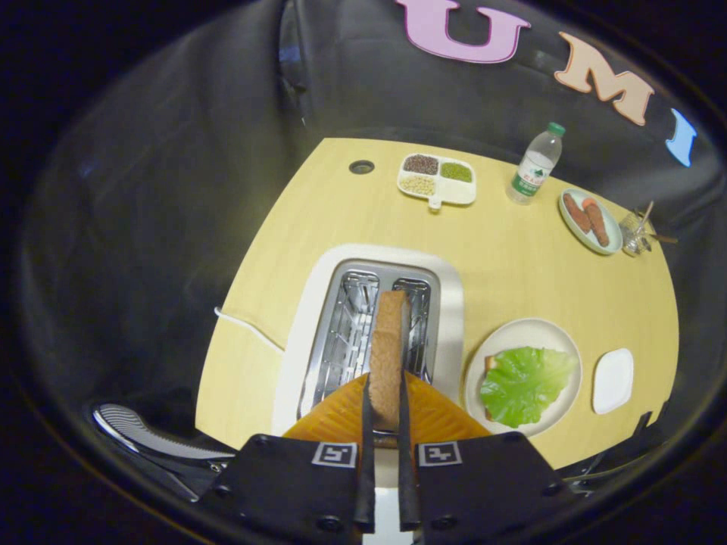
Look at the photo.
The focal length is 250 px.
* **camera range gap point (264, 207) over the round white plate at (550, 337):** 41.2 cm
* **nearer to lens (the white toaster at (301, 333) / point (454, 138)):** The white toaster at (301, 333)
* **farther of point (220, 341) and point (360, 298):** Point (220, 341)
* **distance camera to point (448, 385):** 14.2 cm
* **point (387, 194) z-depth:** 47.2 cm
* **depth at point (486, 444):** 5.5 cm
